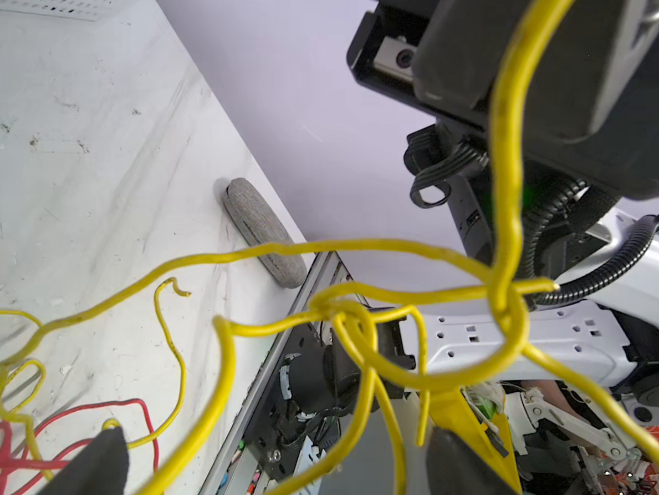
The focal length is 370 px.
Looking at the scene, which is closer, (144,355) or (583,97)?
(583,97)

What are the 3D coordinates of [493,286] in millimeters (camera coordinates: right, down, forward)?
(31, 7, 78)

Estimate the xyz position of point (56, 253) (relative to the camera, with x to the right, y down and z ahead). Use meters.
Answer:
(-0.213, 0.005, 0.266)

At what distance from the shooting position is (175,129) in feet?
1.486

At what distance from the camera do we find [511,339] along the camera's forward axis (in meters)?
0.091

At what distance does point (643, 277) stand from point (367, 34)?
0.261 m

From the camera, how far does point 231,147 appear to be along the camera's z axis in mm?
553

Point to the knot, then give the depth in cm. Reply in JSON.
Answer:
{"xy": [508, 303], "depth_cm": 8.1}

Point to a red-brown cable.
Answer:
(1, 465)

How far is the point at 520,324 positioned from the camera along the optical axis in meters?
0.085

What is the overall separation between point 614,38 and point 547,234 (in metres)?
0.154

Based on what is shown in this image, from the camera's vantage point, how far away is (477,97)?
0.102m

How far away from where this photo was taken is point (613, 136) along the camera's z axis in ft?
0.336

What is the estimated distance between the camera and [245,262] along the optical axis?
47.4 cm

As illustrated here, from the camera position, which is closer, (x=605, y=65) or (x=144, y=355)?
(x=605, y=65)

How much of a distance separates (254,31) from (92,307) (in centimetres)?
49.0

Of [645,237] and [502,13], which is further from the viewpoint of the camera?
[645,237]

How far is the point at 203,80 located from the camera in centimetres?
55.6

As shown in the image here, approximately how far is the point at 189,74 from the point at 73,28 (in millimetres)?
178
